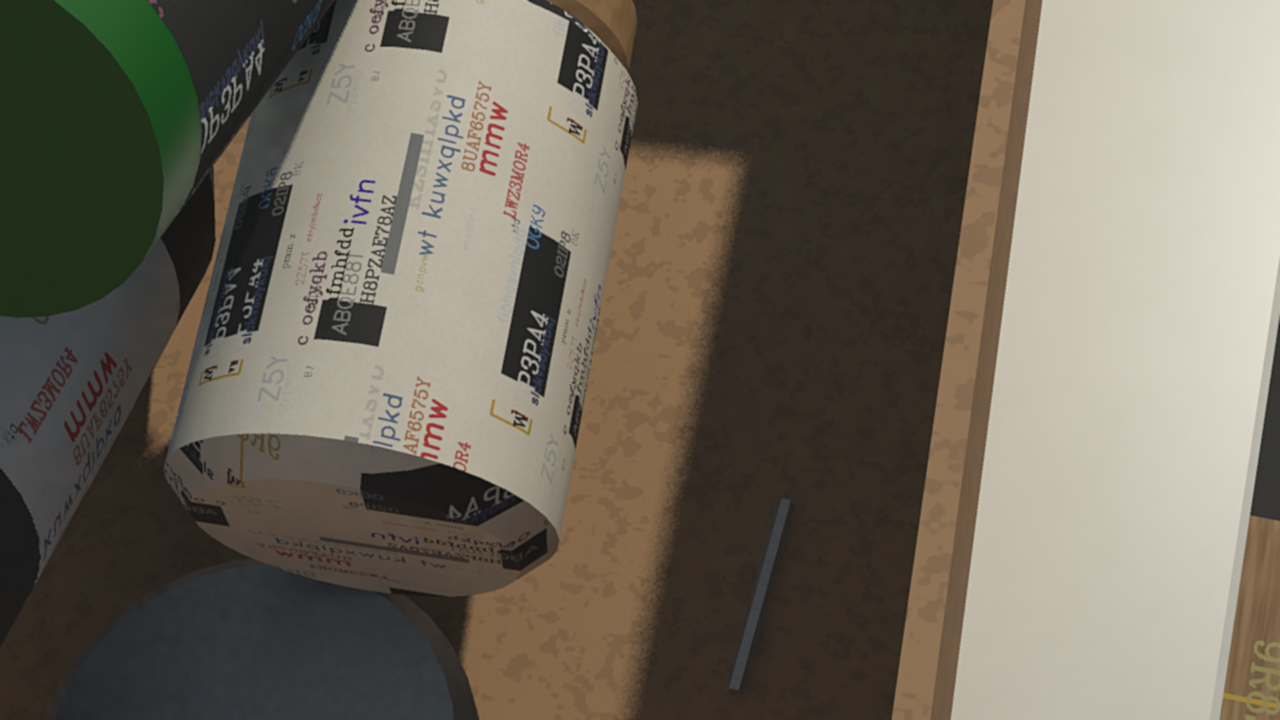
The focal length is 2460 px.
Between the jar at (411, 294) and the spot at pixel (856, 411), the nearer to the camera turns out to be the jar at (411, 294).
The distance from the camera to the spot at pixel (1099, 49) is fifty-eight centimetres.
Along the camera's viewing axis, the spot at pixel (114, 456) is fifty-four centimetres out.
With the spot at pixel (938, 701) set to zero depth, the spot at pixel (493, 5) sits at ten centimetres.
Given the spot at pixel (1042, 129) and the spot at pixel (95, 6), the farther one from the lens is the spot at pixel (1042, 129).
